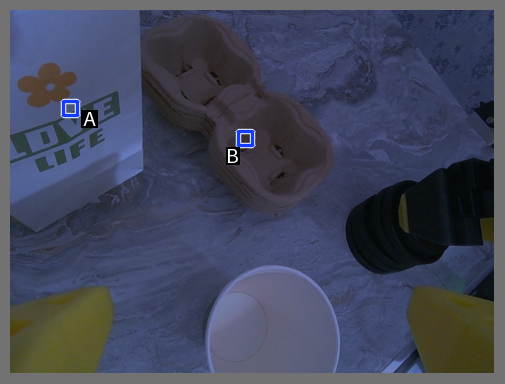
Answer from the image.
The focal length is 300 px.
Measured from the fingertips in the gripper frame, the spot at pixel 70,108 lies 104 mm to the left, 43 mm up and 95 mm forward.
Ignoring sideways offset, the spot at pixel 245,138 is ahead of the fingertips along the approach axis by 224 mm.
